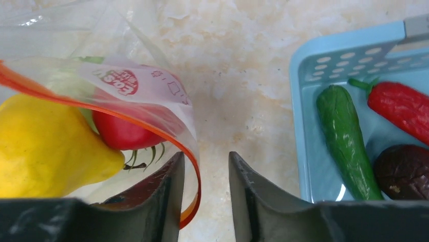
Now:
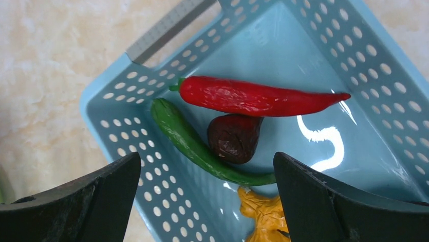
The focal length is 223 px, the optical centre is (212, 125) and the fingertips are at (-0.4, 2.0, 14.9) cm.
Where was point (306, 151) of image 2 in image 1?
out of view
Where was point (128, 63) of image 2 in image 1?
[396, 37]
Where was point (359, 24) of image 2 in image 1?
out of view
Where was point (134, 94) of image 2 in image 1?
[328, 70]
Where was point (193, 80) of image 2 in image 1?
[409, 90]
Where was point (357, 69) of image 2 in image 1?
out of view
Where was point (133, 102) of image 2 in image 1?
[313, 76]
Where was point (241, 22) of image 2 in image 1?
out of view
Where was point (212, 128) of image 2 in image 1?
[401, 156]
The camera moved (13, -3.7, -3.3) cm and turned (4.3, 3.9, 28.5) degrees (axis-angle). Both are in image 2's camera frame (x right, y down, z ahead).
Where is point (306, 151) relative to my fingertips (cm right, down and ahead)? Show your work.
Same point in image 1: out of view, so can't triangulate
Depth ≈ 22.0 cm
Right of the camera = (x − centre x) × depth / focal length = (306 − 212) × 22.0 / 223 = 9.3 cm
Down from the camera = (y − centre y) × depth / focal length = (151 − 125) × 22.0 / 223 = 2.6 cm
From the fingertips = (right, down, depth) − fingertips = (9.3, 2.6, 22.0) − (-0.4, 2.0, 14.9) = (9.7, 0.6, 7.1) cm
Between the fingers? no
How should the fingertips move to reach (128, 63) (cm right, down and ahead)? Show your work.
Same point in image 1: (396, 37)
Lens distortion: small
With the camera's turn undone = (396, 37) rotated by (-4.3, -3.9, -28.5) degrees = (312, -8)
Shift in x = 312 − 128 = 184 px
Pixels from centre = 312 − 212 = 100 px
Depth = (focal length × move right − pixels from centre × move ahead) / shift = (223 × 13 − 100 × (-3.3)) / 184 = (2899 − (-330)) / 184 = 3229 / 184 = 17.5 cm
Right of the camera = (x − centre x) × depth / focal length = (128 − 212) × 17.5 / 223 = -6.6 cm
Down from the camera = (y − centre y) × depth / focal length = (63 − 125) × 17.5 / 223 = -4.9 cm
From the fingertips = (right, down, depth) − fingertips = (-6.6, -4.9, 17.5) − (-0.4, 2.0, 14.9) = (-6.2, -6.9, 2.6) cm
Between the fingers? no
